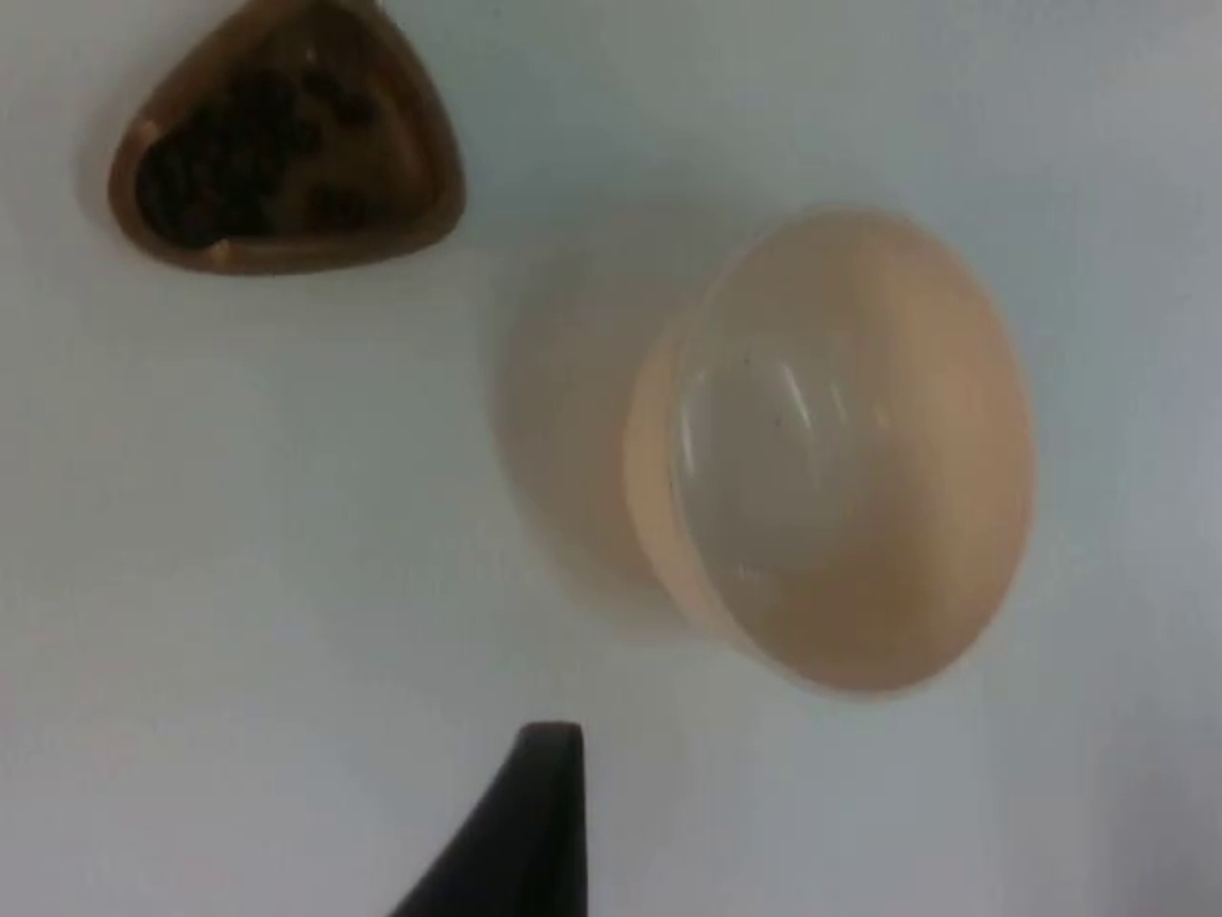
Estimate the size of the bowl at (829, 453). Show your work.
Physical size ~ 13.7 cm
Opposite edges: (688, 616), (993, 311)
Size in the image = sqrt((993 - 688)**2 + (616 - 311)**2) = 431 px
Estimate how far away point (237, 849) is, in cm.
31.3
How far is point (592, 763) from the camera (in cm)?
37.0
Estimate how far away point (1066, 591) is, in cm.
49.0
